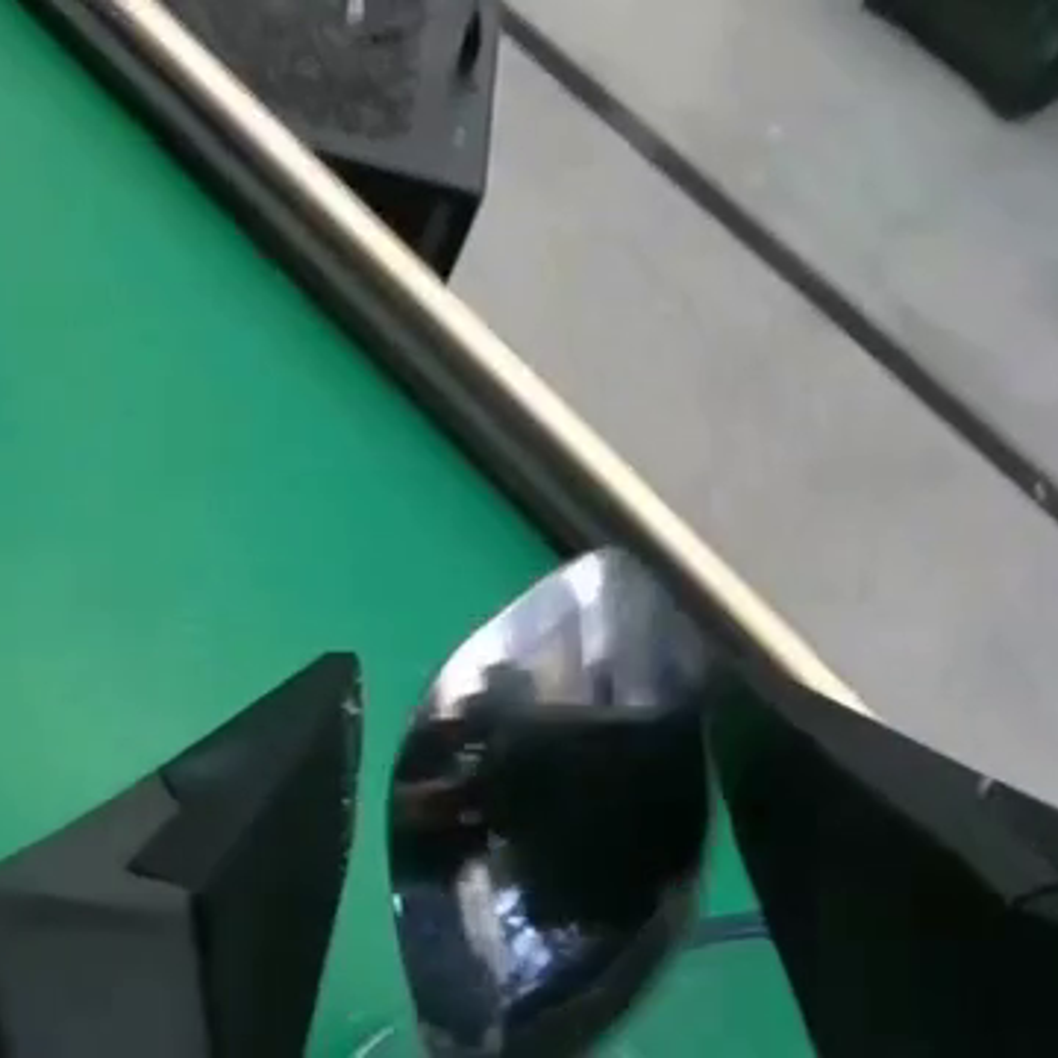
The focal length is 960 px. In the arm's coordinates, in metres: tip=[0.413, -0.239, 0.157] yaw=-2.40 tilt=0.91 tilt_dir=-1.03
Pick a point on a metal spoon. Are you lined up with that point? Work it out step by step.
Metal spoon: pixel (548, 780)
Spot straight below the gripper: (541, 699)
Error right in the picture ≈ 0.000 m
Error up in the picture ≈ -0.009 m
Picture right, in the arm's axes = (cos(yaw), sin(yaw)) = (cos(-2.40), sin(-2.40)) = (-0.737, -0.675)
Picture up, in the arm's axes = (-sin(yaw), cos(yaw)) = (0.675, -0.737)
Move = error right × picture right + error up × picture up = 0.000 × (-0.737, -0.675) + (-0.009) × (0.675, -0.737) = (-0.006, 0.007) m
New position = tip + move = (0.413, -0.239) + (-0.006, 0.007) = (0.407, -0.232) m
Length of the move = √((-0.006)² + 0.007²) = 0.009 m
Lined up (within 0.02 m)? 0.009 < 0.02, so yes
